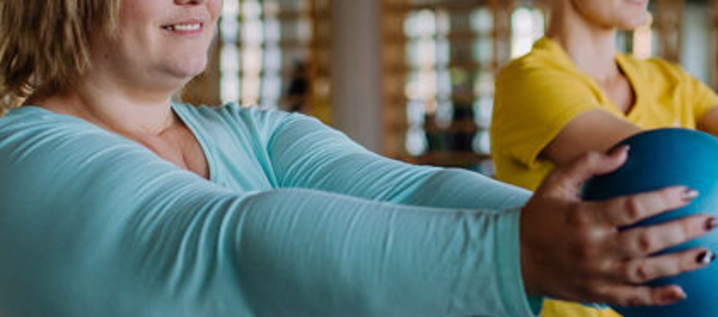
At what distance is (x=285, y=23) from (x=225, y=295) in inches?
303

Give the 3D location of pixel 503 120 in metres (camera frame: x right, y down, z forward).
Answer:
(0.19, -0.05, 1.78)

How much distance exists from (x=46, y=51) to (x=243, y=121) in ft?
0.79

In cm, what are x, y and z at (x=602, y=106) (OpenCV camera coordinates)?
(32, -7, 178)

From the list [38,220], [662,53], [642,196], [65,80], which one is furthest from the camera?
[662,53]

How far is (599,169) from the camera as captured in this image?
96 centimetres

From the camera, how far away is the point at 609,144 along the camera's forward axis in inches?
65.0

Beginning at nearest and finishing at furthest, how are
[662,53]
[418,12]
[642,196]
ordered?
[642,196] → [662,53] → [418,12]

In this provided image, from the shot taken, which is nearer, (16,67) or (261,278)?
(261,278)

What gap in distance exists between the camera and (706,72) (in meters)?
9.45

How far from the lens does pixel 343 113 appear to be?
27.0 feet

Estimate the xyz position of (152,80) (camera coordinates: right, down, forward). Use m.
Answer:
(-0.19, -0.07, 1.27)

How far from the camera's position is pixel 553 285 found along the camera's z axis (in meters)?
0.89

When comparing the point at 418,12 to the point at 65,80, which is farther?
the point at 418,12

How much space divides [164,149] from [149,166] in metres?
0.22

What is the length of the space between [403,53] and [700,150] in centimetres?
709

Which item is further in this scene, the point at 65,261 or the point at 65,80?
the point at 65,80

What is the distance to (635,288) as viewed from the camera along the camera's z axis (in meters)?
0.88

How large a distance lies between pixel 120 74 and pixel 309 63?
704 centimetres

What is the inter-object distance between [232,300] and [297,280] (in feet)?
0.20

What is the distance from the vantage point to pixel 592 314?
1672mm

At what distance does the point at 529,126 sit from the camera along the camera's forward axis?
5.68 feet

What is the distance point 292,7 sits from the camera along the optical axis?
844cm
